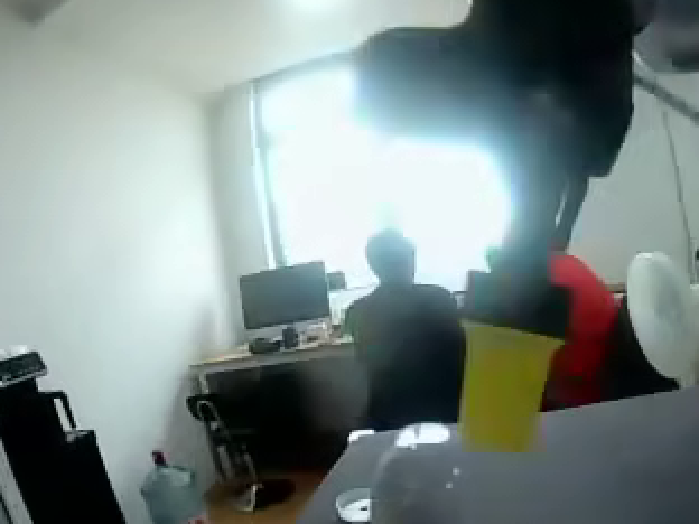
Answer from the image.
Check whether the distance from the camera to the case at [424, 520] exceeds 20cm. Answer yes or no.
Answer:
no
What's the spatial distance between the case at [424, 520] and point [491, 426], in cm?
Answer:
~6.9cm
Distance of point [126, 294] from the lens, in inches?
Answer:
The camera is 85.3in from point [126, 294].
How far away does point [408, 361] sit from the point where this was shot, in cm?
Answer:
The camera is 166.0cm from point [408, 361].
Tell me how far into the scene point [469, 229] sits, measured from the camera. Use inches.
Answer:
Roughly 109.7in.
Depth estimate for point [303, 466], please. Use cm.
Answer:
I'd estimate 253.1cm.
